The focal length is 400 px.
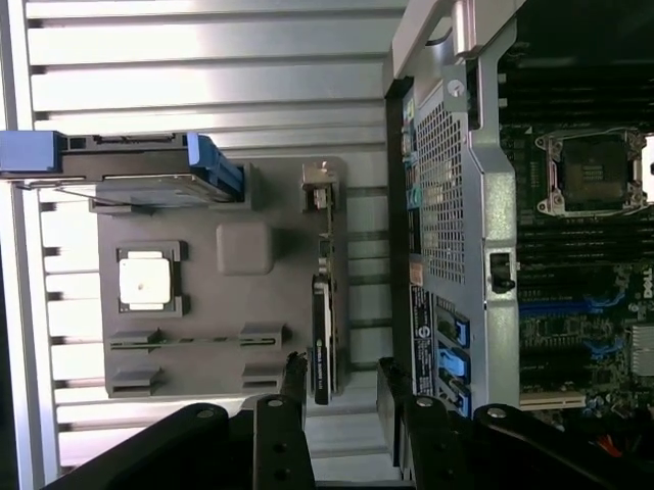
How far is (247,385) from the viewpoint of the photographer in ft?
1.11

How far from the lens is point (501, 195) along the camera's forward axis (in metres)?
0.20

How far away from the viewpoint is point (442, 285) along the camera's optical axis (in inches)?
10.33

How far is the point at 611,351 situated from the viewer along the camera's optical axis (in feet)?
1.16

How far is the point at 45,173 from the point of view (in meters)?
0.20

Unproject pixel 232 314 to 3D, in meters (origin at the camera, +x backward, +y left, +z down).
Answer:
(-0.357, 0.083, 0.058)

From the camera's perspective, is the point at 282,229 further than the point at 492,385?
Yes

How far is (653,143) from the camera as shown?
0.34 m

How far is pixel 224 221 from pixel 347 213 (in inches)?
4.32

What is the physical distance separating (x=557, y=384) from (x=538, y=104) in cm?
24.6

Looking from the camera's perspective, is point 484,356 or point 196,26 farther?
point 196,26

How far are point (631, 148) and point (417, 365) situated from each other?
26.6 cm

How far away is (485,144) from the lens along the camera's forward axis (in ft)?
0.69

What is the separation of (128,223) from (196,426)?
300 millimetres

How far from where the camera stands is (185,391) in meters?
0.36

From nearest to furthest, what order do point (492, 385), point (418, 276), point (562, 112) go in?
point (492, 385) → point (418, 276) → point (562, 112)

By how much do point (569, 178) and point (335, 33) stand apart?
9.54 inches

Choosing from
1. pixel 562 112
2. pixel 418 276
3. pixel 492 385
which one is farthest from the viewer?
pixel 562 112

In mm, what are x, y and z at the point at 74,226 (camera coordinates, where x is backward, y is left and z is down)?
(-355, 224, -21)

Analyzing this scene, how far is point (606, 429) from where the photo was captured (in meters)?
0.34

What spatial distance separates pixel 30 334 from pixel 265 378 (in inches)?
8.52

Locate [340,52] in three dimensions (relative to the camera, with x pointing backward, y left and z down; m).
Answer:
(-0.358, -0.013, -0.177)
